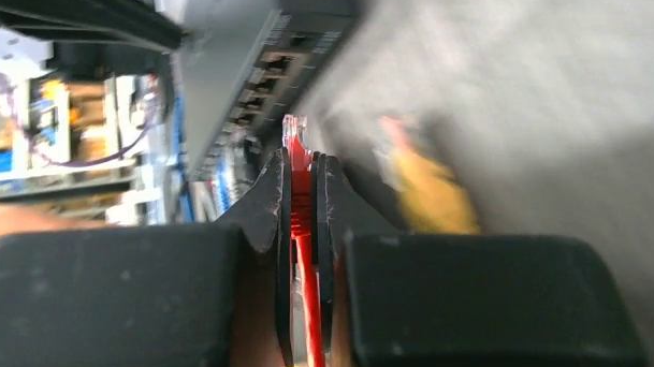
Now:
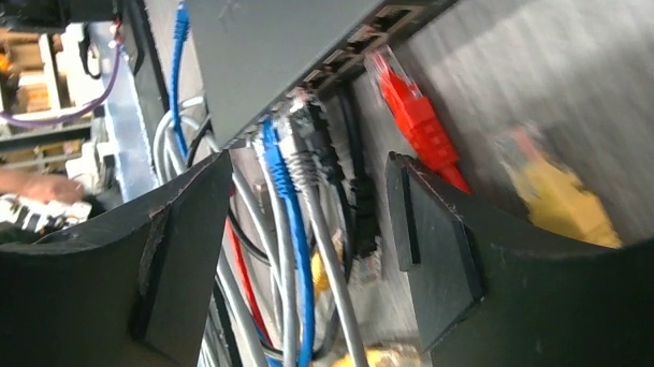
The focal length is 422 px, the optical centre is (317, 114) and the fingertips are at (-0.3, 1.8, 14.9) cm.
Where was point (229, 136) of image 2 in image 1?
[194, 168]
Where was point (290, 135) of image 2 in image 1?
[231, 167]
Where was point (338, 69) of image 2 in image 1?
[262, 108]
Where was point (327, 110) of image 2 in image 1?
[263, 146]
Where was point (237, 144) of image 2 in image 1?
[204, 176]
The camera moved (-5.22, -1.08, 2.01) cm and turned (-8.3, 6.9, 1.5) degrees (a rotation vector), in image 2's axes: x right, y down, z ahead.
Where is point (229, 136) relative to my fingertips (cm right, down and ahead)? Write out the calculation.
Match in image 1: (194, 168)
Lens distortion: small
Corrected for the turn = (194, 168) rotated by (8.3, -6.9, -1.5) degrees = (139, 112)
Disparity in x = 139 − 229 = -90 px
Pixels from centre = 139 − 317 = -178 px
Depth = (focal length × move right − pixels from centre × move ahead) / disparity = (422 × (-5.22) − (-178) × 2.01) / (-90) = (-2202.84 − (-357.78)) / (-90) = -1845.06 / (-90) = 20.5 cm
Right of the camera = (x − centre x) × depth / focal length = (229 − 317) × 20.5 / 422 = -4.3 cm
Down from the camera = (y − centre y) × depth / focal length = (136 − 114) × 20.5 / 422 = 1.1 cm
Offset = (right, down, depth) − fingertips = (-4.3, 1.1, 20.5) − (-0.3, 1.8, 14.9) = (-4.0, -0.7, 5.6) cm
Between the fingers? no
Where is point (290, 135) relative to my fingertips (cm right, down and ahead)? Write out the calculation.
Match in image 1: (231, 167)
Lens distortion: small
Corrected for the turn = (231, 167) rotated by (8.3, -6.9, -1.5) degrees = (178, 109)
Disparity in x = 178 − 290 = -112 px
Pixels from centre = 178 − 317 = -139 px
Depth = (focal length × move right − pixels from centre × move ahead) / disparity = (422 × (-5.22) − (-139) × 2.01) / (-112) = (-2202.84 − (-279.39)) / (-112) = -1923.45 / (-112) = 17.2 cm
Right of the camera = (x − centre x) × depth / focal length = (290 − 317) × 17.2 / 422 = -1.1 cm
Down from the camera = (y − centre y) × depth / focal length = (135 − 114) × 17.2 / 422 = 0.9 cm
Offset = (right, down, depth) − fingertips = (-1.1, 0.9, 17.2) − (-0.3, 1.8, 14.9) = (-0.8, -0.9, 2.3) cm
Between the fingers? no
